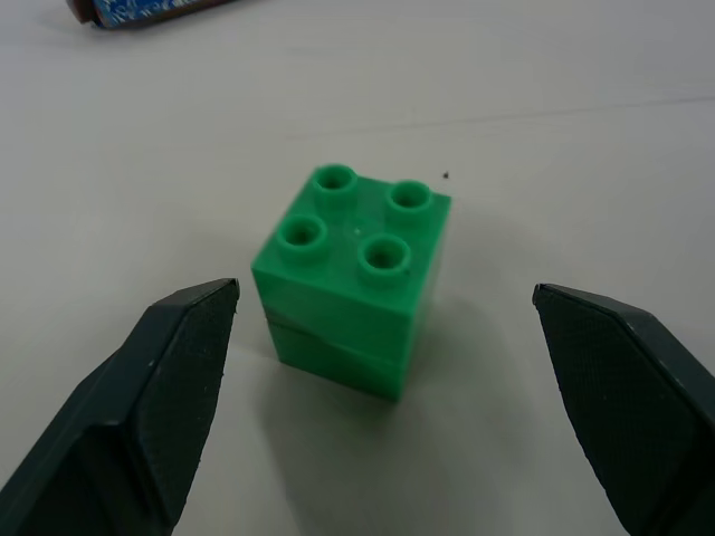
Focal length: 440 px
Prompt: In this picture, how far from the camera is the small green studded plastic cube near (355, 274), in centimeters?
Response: The camera is 8.9 centimeters from the small green studded plastic cube near (355, 274).

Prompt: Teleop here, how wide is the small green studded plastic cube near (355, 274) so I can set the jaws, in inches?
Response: Looks like 1.4 inches.

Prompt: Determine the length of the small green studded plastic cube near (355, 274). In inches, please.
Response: About 2.0 inches, I think.

